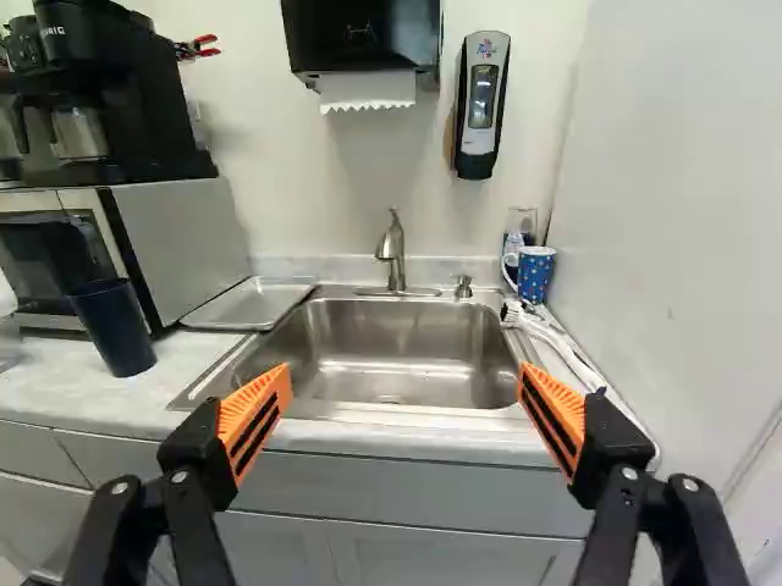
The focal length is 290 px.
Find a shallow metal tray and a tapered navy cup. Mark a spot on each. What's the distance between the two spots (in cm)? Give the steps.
Shallow metal tray: at (254, 305), depth ≈ 80.0 cm
Tapered navy cup: at (113, 331), depth ≈ 49.2 cm
Gap across the image ≈ 10.1 cm
Depth gap = 80.0 - 49.2 = 30.8 cm
Straight-line distance = sqrt(gap across the image^2 + depth gap^2) = sqrt(10.1^2 + 30.8^2) = 32.4 cm
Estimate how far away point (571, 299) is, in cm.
65.9
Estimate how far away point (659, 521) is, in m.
0.102
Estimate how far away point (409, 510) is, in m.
0.446
